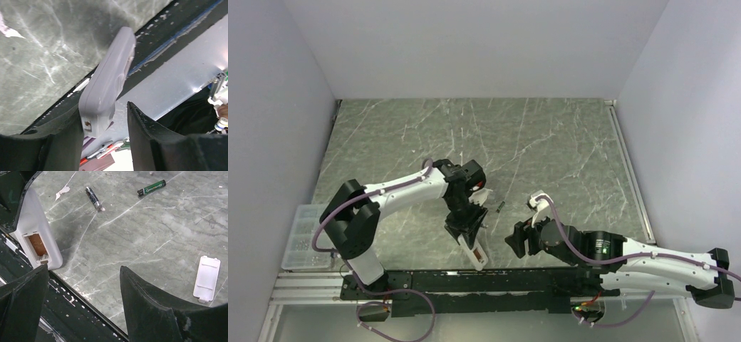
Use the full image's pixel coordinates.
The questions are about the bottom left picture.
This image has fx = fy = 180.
- The length of the white battery cover seen at [206, 278] is what, in metres? Answer in JSON.
- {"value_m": 0.060}
- Tell me how far into the scene the remote seen at [33, 217] sits, measured from the camera. Use metres. Answer in JSON.
- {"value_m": 0.231}
- depth from camera for the white battery cover seen at [206, 278]
Use metres. Answer in JSON.
- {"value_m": 0.238}
